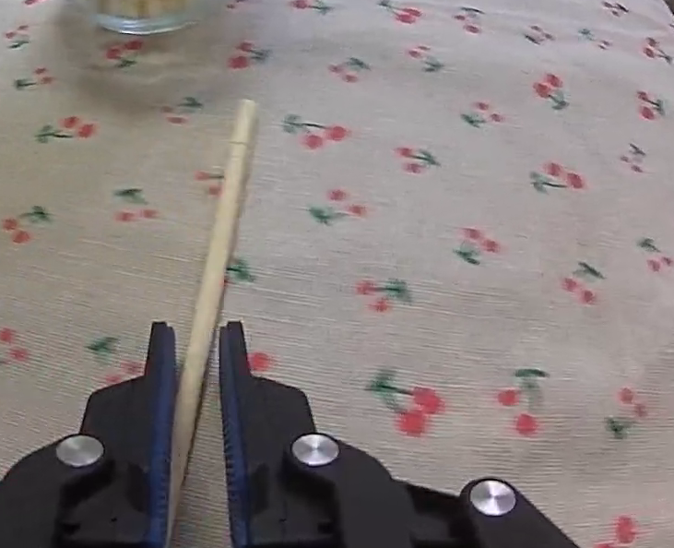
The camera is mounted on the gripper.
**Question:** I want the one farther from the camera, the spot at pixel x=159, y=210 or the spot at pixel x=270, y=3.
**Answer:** The spot at pixel x=270, y=3.

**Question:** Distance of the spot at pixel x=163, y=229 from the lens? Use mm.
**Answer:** Close to 148 millimetres.

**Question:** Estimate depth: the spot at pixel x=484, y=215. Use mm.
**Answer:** Looks like 162 millimetres.

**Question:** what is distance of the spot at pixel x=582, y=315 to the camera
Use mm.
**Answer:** 147 millimetres.

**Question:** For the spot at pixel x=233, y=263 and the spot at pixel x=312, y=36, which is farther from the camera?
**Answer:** The spot at pixel x=312, y=36, I'd say.

